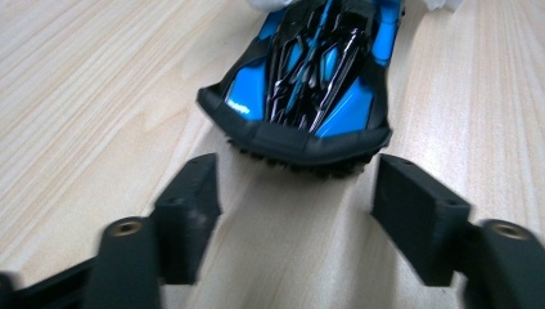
For pixel <219, 49> and pixel <477, 113>, whose distance to the camera is larger? Pixel <219, 49>
How far does the camera sit from pixel <505, 144> in cm? Write numbers in words. Twelve centimetres
Find the distance between pixel <234, 198> and pixel <477, 113>. Measure in cm. Write numbers in words. Twelve centimetres
I'm trying to figure out how much farther back pixel <411, 40> is than pixel <234, 198>. Any idea in cm? Write numbers in words. Four centimetres
